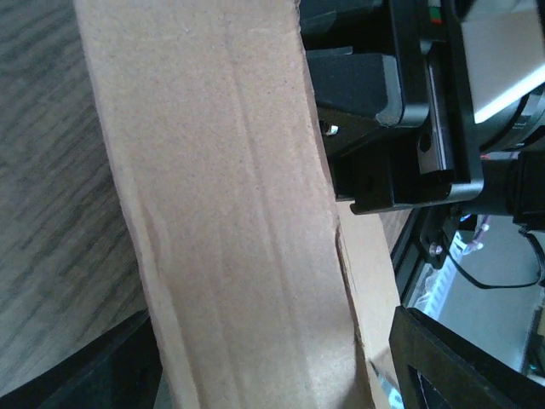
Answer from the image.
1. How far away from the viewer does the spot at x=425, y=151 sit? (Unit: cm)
10.7
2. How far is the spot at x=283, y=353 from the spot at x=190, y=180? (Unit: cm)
4.7
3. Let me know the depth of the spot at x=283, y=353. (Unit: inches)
3.2
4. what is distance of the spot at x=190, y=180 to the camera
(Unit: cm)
7.6
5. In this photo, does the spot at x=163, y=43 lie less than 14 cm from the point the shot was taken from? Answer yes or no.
Yes.
